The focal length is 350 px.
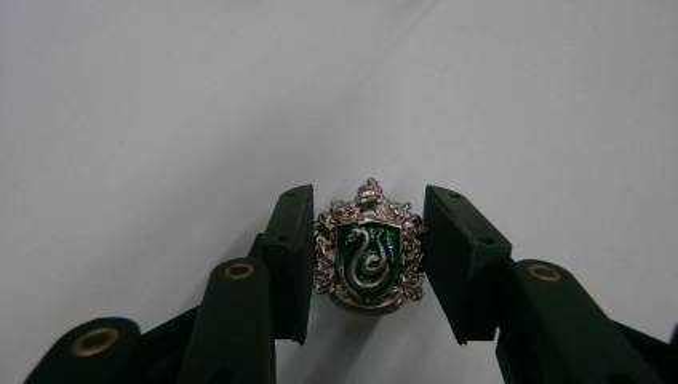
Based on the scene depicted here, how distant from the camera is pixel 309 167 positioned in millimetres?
143

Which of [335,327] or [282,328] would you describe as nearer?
[282,328]

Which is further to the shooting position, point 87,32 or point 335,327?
point 87,32

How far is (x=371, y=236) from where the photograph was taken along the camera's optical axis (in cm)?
8.8

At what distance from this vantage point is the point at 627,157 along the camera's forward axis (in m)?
0.15

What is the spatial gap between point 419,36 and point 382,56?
2.4 centimetres

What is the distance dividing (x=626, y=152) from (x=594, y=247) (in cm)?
4.9

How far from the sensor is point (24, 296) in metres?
0.12

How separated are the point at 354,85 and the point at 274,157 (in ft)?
0.17

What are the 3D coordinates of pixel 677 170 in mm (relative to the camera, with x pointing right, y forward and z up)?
(144, 147, 9)

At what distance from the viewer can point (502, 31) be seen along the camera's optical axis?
0.575 feet

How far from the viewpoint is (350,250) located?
0.287ft

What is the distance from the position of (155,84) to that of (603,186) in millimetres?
197

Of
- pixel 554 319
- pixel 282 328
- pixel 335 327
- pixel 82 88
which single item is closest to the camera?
pixel 554 319

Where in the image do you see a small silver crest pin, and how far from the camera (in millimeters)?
(368,247), 87 millimeters

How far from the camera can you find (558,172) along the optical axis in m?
0.14

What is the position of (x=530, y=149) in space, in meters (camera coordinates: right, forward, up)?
(0.082, 0.149, 0.018)

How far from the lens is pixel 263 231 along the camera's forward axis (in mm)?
132
